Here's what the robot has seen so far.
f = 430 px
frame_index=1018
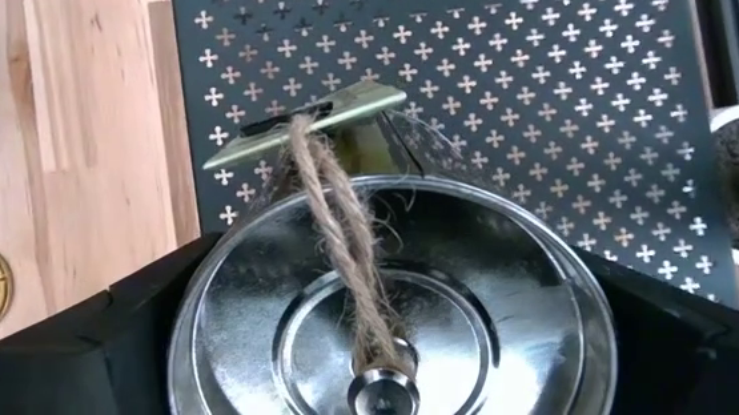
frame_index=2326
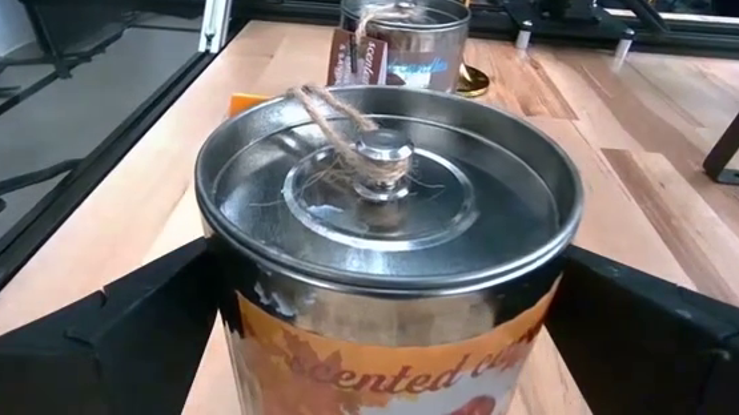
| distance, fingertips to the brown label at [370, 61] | 14.0 cm |
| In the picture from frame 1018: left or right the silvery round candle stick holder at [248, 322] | Left |
